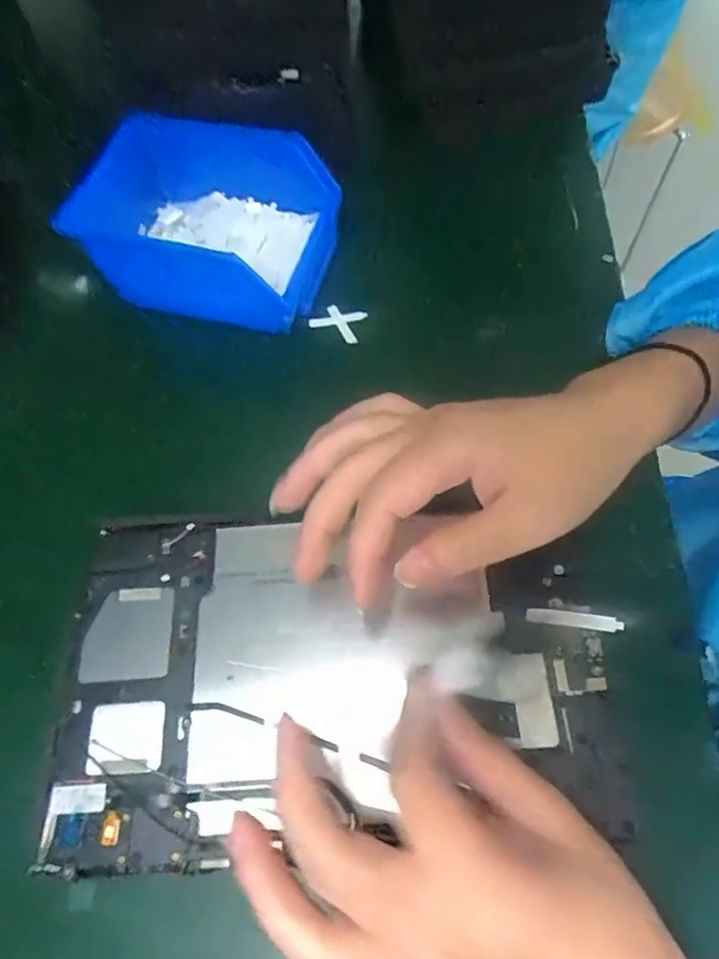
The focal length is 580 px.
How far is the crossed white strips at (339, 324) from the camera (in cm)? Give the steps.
Edge pixels: (308, 322), (358, 341)
Physical size ≈ 3.5 cm
Size in the image = √((358 − 308)² + (341 − 322)²) = 53 px
Depth = focal length × physical size ÷ size in the image = 580 × 3.5 ÷ 53 = 38.3 cm
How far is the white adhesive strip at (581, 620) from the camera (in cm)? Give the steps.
Edge pixels: (526, 613), (625, 626)
Physical size ≈ 4.1 cm
Size in the image = √((625 − 526)² + (626 − 613)²) = 100 px
Depth = focal length × physical size ÷ size in the image = 580 × 4.1 ÷ 100 = 23.8 cm
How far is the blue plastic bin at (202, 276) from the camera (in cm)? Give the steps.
Edge pixels: (63, 203), (333, 256)
Physical size ≈ 17.6 cm
Size in the image = √((333 − 63)² + (256 − 203)²) = 275 px
Depth = focal length × physical size ÷ size in the image = 580 × 17.6 ÷ 275 = 37.1 cm
